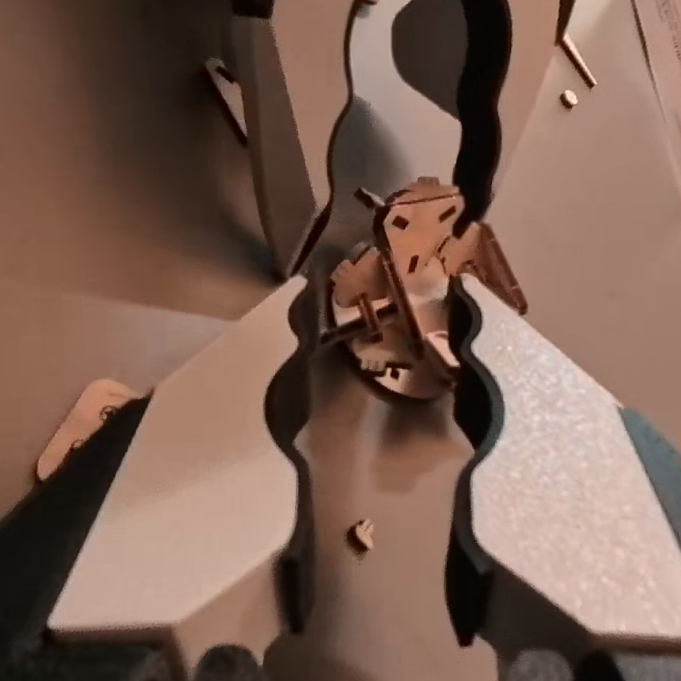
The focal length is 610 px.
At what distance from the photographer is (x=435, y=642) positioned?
0.155m

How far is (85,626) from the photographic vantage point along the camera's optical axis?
66 mm

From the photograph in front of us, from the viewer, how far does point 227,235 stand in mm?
168

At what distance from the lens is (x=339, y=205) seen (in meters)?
0.191

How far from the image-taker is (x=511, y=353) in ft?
0.335

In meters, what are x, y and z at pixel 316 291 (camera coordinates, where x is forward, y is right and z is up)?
(0.177, -0.005, 0.014)

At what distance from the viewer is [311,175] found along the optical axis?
14.9 cm

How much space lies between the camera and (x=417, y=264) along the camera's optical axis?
159mm

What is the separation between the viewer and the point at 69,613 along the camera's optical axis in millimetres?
67

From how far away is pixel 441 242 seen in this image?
164mm
